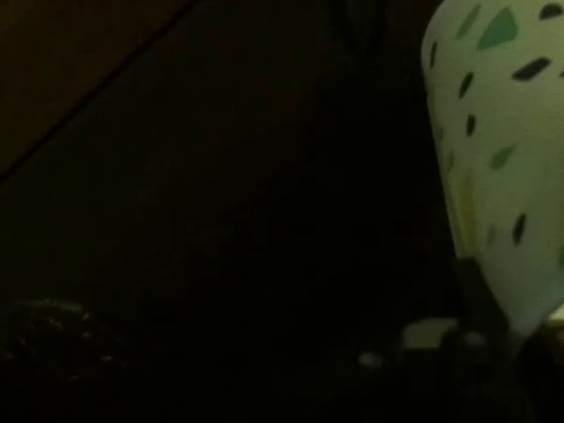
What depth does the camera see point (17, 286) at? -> Roughly 37.4 cm.
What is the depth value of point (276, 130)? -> Roughly 32.8 cm.
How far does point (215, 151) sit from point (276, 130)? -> Roughly 2.9 cm.
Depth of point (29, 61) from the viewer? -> Roughly 30.1 cm.
